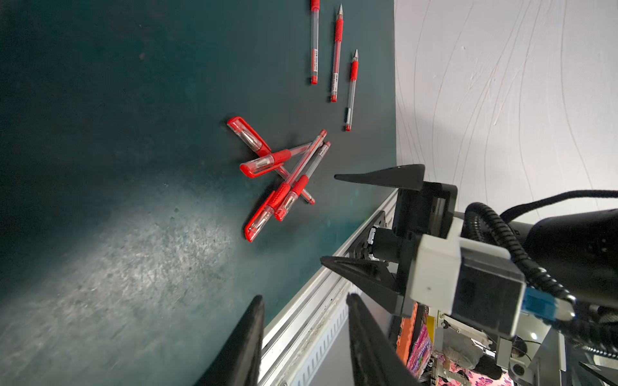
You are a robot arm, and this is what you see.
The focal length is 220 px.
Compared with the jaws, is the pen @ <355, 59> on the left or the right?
Right.
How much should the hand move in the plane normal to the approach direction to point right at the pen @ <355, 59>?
8.6 cm right / 10.2 cm up.
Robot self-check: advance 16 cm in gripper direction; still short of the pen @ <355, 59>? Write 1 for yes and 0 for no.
1
